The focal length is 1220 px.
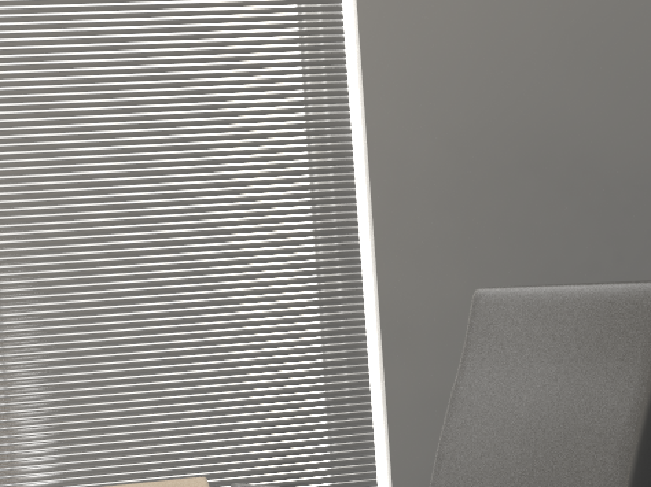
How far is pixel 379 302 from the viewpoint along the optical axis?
10.2ft

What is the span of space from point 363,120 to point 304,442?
84 cm

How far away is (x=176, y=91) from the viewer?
10.2ft

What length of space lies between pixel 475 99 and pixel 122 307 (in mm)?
1052

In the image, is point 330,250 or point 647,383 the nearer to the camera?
point 647,383

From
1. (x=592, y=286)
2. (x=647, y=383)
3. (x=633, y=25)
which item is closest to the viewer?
(x=647, y=383)

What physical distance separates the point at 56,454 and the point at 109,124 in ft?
2.75

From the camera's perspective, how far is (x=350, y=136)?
125 inches

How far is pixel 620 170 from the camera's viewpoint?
322 cm

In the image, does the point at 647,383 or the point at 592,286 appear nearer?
the point at 647,383

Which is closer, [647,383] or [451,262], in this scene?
[647,383]

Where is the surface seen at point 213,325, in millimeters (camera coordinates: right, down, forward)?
(-285, 210, 3101)

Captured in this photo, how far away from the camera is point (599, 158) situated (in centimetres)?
321

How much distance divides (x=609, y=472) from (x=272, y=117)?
1.85 m

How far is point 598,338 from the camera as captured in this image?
1.58m

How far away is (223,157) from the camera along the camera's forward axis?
3127 millimetres

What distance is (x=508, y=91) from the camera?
3.18 m

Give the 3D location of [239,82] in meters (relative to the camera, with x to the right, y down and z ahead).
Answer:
(-0.22, -0.41, 3.14)

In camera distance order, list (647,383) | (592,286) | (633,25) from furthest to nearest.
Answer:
(633,25) → (592,286) → (647,383)

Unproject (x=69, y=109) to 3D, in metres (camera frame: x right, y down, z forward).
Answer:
(-0.64, -0.34, 3.07)

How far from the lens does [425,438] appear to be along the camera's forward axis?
3108 mm

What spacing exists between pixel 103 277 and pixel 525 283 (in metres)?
1.08

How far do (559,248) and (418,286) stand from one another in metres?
0.39
